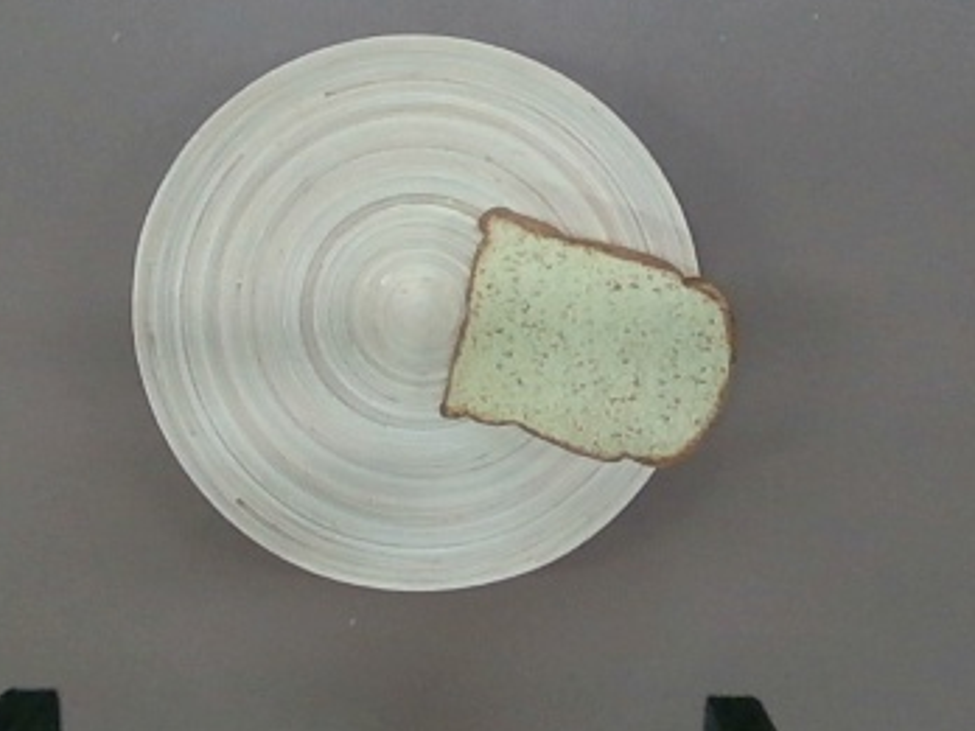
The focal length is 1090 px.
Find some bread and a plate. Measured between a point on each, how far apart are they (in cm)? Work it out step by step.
Bread: pixel (595, 348), depth ≈ 55.8 cm
Plate: pixel (309, 245), depth ≈ 58.4 cm
Offset in the image plane ≈ 16.0 cm
Depth offset = 58.4 − 55.8 = 2.6 cm
Straight-line distance = √(offset in the image plane² + depth offset²) = √(16.0² + 2.6²) = 16.2 cm
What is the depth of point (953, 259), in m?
0.591
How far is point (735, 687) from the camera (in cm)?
65.4
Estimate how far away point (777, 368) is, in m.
0.609
